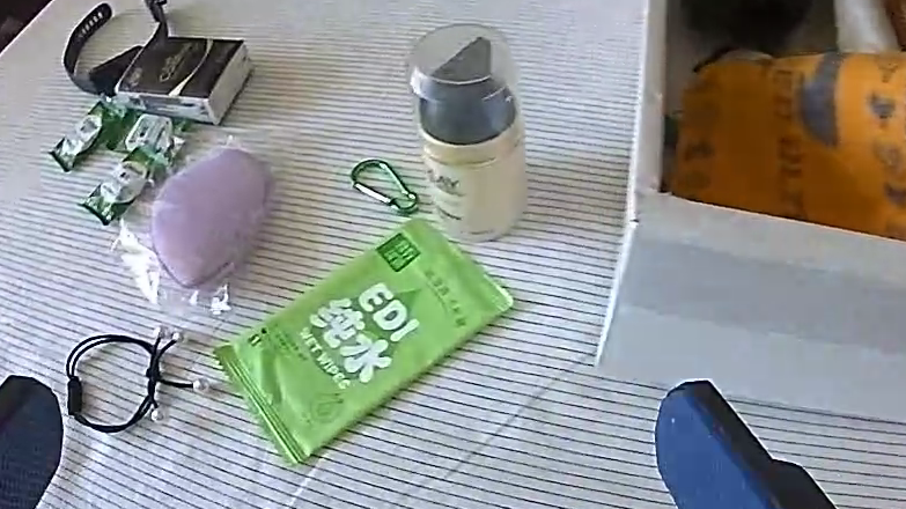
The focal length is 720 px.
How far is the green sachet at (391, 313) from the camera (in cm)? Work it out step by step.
True size ≈ 12.1 cm
Opposite edges: (253, 410), (470, 258)
Size in pixels = √((470 - 253)² + (410 - 258)²) = 265 px
Depth = focal length · true size / size in pixels = 720 · 12.1 / 265 = 32.9 cm
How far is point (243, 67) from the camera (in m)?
0.444
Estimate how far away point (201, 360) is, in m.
0.326
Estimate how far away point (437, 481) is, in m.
0.266
